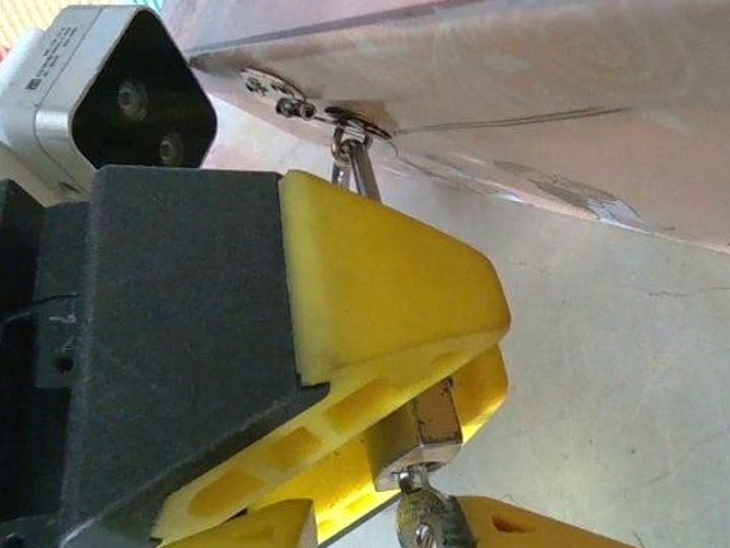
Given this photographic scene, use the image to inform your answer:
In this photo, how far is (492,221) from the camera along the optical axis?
172 millimetres

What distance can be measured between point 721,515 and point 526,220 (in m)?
0.085

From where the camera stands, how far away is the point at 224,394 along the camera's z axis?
0.068 m

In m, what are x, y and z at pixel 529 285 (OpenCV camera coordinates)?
(0.043, 0.003, 0.153)

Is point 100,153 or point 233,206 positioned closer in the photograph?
point 233,206

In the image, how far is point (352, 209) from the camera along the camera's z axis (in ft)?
0.276

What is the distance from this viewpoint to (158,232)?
76mm

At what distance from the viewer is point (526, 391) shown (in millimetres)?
144

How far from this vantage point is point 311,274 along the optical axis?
0.076 m

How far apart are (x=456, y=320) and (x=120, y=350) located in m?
0.045

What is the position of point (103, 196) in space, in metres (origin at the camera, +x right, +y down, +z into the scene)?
(-0.033, -0.010, 0.076)

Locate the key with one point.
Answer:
[429,539]

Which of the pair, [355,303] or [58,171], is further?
[58,171]

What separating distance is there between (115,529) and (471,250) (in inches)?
2.50

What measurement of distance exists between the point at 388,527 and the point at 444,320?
0.106m

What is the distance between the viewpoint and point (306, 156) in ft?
0.952

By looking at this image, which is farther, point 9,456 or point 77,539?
point 9,456

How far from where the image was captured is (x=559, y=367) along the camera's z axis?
138mm
